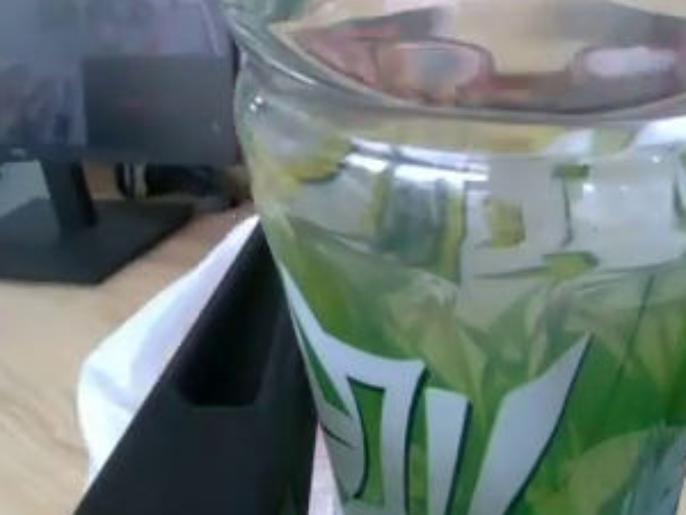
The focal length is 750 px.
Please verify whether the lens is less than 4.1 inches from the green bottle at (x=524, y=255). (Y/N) Y
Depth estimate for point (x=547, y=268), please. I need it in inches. I'd estimate 2.9 inches.
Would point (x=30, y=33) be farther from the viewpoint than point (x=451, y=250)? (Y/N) Y
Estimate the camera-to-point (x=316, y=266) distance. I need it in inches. Approximately 3.2 inches.
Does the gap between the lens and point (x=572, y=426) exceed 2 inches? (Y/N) Y
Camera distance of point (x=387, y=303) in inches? Its depth is about 3.1 inches.
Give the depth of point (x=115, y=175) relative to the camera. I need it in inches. About 37.8 inches from the camera.
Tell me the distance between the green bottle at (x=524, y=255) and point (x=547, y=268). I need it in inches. Straight line: 0.1 inches.
